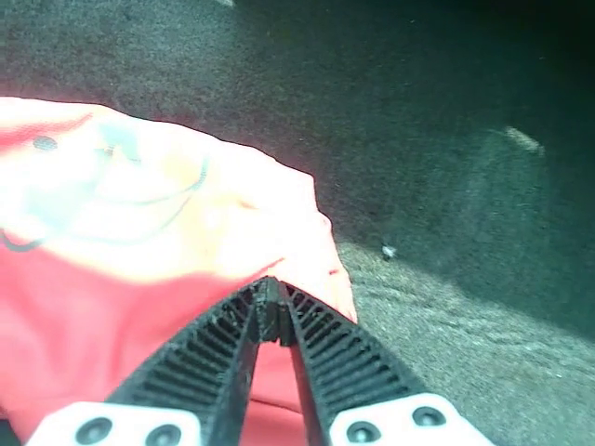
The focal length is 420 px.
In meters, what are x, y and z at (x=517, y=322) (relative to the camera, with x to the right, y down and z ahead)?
(0.134, 0.063, 0.253)

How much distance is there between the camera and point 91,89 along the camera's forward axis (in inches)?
9.14

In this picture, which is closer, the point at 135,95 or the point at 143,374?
the point at 143,374

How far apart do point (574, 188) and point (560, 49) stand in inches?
3.96

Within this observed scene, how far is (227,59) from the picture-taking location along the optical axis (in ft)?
0.816

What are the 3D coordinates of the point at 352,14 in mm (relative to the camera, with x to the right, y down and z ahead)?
(38, -130, 270)

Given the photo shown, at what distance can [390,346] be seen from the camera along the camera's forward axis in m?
0.237

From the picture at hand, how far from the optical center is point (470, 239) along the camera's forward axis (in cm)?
25.8

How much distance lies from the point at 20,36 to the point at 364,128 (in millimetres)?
200

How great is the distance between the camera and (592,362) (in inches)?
10.15

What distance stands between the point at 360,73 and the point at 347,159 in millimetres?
57

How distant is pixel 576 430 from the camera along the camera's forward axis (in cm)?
24.8

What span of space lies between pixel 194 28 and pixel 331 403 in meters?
0.231

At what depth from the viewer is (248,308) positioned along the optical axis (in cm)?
11.5

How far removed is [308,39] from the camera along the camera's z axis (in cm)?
26.1

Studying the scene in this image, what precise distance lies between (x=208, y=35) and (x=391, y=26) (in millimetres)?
117

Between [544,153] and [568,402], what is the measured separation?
15.5 centimetres

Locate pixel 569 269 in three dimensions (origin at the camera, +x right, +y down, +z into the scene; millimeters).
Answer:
(174, 33, 267)

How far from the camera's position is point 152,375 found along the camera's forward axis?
0.087m

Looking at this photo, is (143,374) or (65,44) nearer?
(143,374)

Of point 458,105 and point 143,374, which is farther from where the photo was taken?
point 458,105
